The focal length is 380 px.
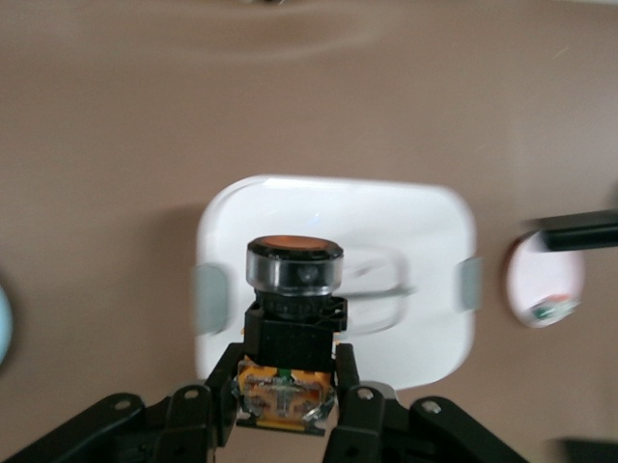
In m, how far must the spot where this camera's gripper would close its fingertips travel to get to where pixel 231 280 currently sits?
0.205

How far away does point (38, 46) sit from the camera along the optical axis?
42.9 centimetres

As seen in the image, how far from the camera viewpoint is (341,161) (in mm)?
569

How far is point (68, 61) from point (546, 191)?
0.812 meters

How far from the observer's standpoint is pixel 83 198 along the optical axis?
17.59 inches

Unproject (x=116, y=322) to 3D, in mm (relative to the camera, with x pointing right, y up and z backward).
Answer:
(-243, -108, -462)

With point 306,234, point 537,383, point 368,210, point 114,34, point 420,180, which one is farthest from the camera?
point 537,383

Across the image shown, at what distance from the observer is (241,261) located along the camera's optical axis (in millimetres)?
363

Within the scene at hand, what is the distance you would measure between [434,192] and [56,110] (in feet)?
1.500

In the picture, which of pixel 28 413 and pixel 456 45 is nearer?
pixel 28 413

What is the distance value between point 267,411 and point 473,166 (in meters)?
0.641

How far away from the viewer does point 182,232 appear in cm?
48.8

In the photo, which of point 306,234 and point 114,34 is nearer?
point 306,234

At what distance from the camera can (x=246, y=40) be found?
515mm

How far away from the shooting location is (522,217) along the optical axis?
2.323 feet

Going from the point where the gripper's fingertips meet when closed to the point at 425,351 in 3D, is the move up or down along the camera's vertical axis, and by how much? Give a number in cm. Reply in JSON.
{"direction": "down", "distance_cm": 7.6}

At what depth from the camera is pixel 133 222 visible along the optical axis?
0.467m

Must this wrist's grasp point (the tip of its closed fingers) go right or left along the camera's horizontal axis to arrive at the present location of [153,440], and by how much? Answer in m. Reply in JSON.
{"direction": "left", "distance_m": 0.035}

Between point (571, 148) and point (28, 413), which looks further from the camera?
point (571, 148)

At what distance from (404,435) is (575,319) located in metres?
0.843

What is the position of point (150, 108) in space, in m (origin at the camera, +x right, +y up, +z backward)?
(-0.205, 0.162, -0.472)

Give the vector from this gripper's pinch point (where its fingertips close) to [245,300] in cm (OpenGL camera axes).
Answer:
(-5.4, -0.1, -19.9)

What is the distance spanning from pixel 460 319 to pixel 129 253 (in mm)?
418

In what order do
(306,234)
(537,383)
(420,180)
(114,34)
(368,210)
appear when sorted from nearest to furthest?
1. (306,234)
2. (368,210)
3. (114,34)
4. (420,180)
5. (537,383)

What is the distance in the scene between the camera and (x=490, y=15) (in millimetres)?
673

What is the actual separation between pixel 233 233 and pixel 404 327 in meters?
0.225

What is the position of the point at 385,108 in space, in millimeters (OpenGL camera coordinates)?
(118, 203, -596)
